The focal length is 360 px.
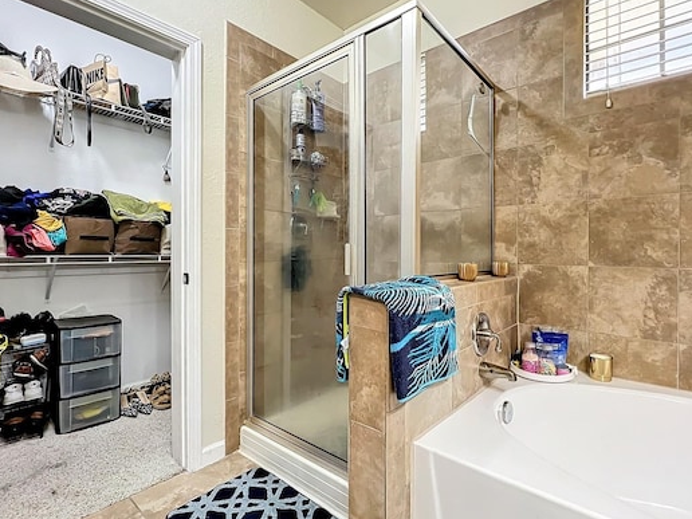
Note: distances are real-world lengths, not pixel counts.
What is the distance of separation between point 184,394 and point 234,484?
46 cm

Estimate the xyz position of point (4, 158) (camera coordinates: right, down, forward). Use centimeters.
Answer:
(-206, -61, 224)

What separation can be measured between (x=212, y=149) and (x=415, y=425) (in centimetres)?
156

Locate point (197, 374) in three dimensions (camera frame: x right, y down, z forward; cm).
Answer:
(-71, 56, 178)

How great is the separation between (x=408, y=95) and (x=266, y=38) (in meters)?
1.19

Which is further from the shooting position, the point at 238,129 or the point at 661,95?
the point at 238,129

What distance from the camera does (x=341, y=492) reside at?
4.85 feet

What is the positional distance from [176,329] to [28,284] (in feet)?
4.32

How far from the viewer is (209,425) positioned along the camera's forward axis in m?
1.84

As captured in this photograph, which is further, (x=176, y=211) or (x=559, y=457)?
(x=176, y=211)

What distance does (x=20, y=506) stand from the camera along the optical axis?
1.51 meters

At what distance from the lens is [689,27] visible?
54.9 inches

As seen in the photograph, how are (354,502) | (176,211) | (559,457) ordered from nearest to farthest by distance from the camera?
(354,502), (559,457), (176,211)

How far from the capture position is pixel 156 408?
2488mm

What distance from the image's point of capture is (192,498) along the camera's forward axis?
61.3 inches

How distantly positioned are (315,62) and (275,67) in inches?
21.5

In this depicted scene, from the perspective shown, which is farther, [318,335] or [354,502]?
[318,335]

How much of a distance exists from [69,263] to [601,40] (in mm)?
3188

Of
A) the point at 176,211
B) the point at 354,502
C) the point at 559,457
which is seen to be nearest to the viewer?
the point at 354,502

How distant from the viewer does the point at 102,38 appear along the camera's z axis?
2598mm

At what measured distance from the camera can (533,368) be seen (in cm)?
162

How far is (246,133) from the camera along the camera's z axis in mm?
1966

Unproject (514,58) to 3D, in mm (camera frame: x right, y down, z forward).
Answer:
(872, -1041, 1839)
